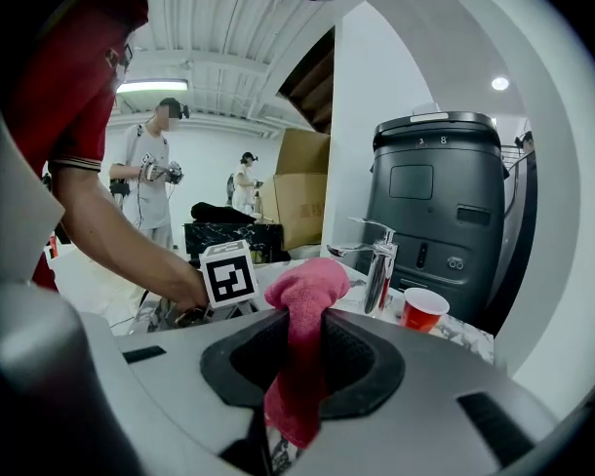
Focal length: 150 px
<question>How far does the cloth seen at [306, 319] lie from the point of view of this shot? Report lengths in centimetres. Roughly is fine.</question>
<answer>Maybe 9 cm.</answer>
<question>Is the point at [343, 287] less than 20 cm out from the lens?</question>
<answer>Yes.</answer>
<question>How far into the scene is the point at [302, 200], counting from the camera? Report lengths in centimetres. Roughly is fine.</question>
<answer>Depth: 89 cm.</answer>
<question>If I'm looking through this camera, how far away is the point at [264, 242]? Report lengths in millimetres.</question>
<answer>834 mm.</answer>
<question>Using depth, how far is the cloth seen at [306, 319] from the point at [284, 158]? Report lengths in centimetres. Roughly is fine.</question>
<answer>The distance is about 81 cm.</answer>
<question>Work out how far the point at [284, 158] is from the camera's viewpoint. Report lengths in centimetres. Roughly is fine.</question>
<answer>Approximately 74 cm.</answer>
